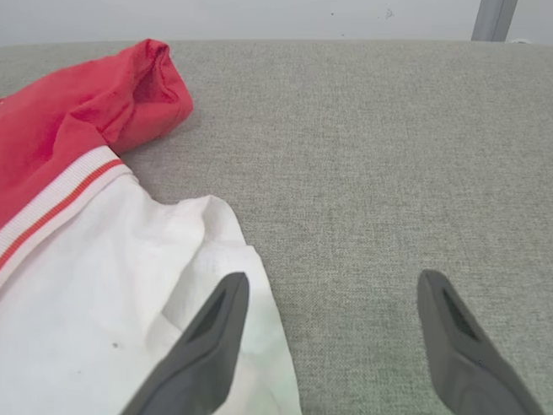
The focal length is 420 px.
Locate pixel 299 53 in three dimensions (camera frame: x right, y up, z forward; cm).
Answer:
(1.7, 11.5, 31.1)

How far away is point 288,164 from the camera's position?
22.2 cm

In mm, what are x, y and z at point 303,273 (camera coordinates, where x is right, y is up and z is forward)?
(12, -28, 178)

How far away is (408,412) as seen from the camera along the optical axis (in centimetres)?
14.2

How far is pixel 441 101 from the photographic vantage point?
0.261 m

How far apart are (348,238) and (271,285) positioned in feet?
0.135

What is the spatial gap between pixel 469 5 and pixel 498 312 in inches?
16.82

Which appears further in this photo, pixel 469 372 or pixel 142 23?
pixel 142 23

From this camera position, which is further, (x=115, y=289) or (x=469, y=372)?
(x=115, y=289)

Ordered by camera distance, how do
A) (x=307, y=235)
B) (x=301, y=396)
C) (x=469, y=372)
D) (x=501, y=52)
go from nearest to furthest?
(x=469, y=372), (x=301, y=396), (x=307, y=235), (x=501, y=52)

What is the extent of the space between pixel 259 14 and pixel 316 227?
0.365 meters

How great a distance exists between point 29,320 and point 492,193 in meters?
0.209

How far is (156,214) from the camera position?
17.3cm

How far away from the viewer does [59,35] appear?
19.57 inches

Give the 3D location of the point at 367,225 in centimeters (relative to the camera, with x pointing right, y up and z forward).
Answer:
(4.2, -0.9, 19.2)

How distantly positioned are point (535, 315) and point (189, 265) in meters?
0.140

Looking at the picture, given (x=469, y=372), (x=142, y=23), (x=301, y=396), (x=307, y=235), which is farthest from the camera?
(x=142, y=23)

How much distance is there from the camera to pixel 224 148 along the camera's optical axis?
0.233 m

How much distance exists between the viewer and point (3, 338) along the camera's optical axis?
0.501 feet

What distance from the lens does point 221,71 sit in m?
0.294

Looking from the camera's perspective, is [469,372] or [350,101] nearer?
[469,372]

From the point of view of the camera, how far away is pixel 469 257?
17.9 centimetres

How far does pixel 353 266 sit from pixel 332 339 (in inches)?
1.32
